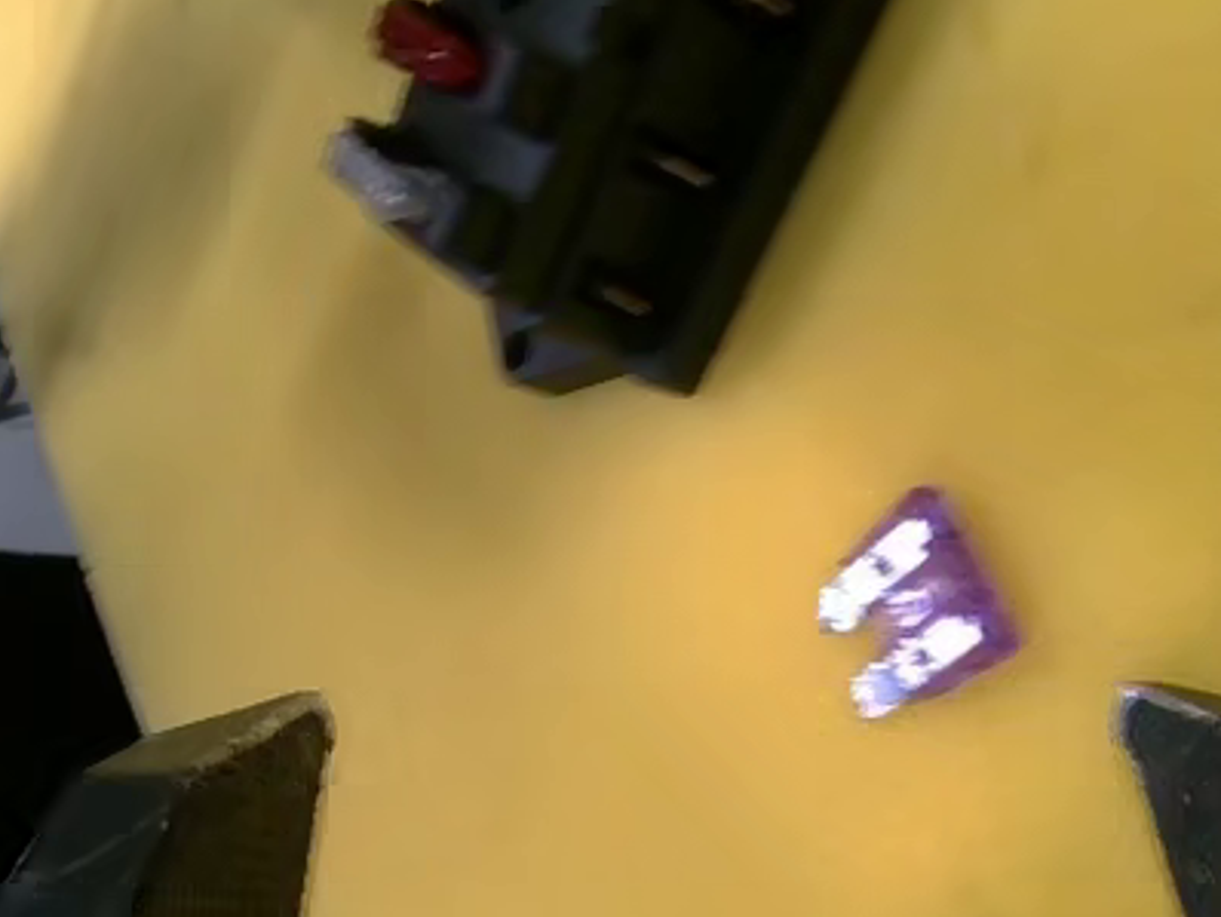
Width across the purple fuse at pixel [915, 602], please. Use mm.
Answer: 16
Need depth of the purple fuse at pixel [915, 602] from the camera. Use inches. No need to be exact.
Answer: 5
